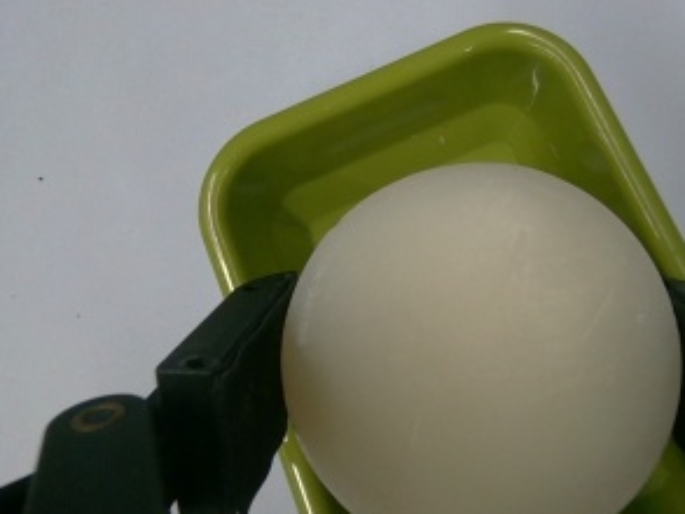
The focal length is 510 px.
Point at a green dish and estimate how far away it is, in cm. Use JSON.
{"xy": [492, 96], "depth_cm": 12.4}
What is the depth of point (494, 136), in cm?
13.2
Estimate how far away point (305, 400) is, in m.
0.078
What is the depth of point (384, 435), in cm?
7.3
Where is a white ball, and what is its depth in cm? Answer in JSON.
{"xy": [480, 337], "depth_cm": 7.1}
